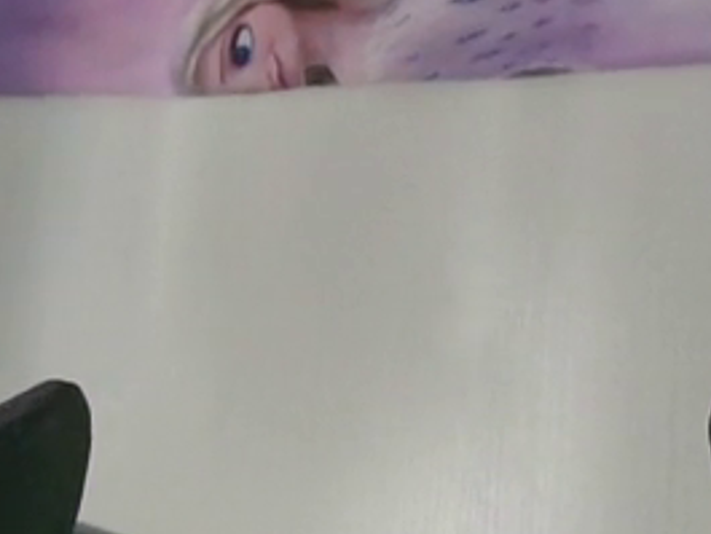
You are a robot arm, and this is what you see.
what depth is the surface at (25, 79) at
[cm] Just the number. 60.2
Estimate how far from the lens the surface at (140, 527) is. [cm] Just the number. 51.8
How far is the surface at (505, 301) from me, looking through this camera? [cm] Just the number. 40.7
